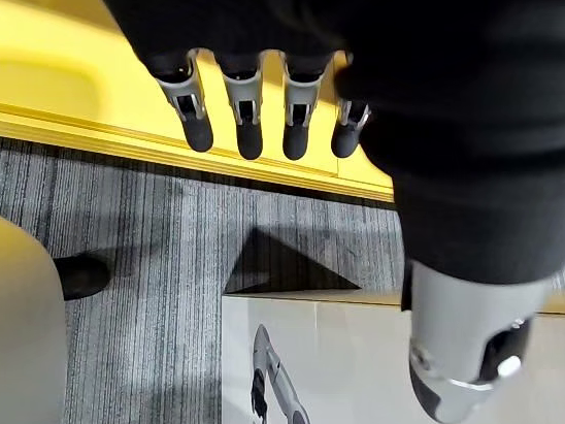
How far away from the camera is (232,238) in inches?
24.82

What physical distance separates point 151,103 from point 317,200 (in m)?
0.438

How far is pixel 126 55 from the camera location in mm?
398

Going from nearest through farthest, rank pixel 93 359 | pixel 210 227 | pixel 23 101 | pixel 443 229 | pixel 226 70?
pixel 443 229
pixel 226 70
pixel 23 101
pixel 93 359
pixel 210 227

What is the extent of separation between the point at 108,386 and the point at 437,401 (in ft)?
1.791

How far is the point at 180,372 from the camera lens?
52.6 cm

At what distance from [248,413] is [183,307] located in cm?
21.2

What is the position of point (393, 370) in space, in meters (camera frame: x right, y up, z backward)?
(0.086, -0.123, -0.231)

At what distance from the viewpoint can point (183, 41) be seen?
3.08 inches

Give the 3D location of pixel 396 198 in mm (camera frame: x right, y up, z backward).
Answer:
(26, 3, -70)

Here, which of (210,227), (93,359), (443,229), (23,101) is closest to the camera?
(443,229)

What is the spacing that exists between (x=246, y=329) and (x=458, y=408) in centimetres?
43.1

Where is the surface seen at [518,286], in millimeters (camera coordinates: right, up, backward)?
(49, -15, -62)

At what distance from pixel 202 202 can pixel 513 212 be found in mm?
605

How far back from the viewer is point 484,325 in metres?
0.068

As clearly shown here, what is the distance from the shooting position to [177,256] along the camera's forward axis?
1.901 ft

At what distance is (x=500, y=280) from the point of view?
6.2 cm

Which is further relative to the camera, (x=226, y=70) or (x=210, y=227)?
(x=210, y=227)

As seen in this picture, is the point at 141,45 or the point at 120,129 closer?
the point at 141,45

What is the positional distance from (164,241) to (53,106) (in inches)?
11.21

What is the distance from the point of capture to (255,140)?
0.168 metres

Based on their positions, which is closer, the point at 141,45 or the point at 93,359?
the point at 141,45

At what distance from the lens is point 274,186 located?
0.704 meters
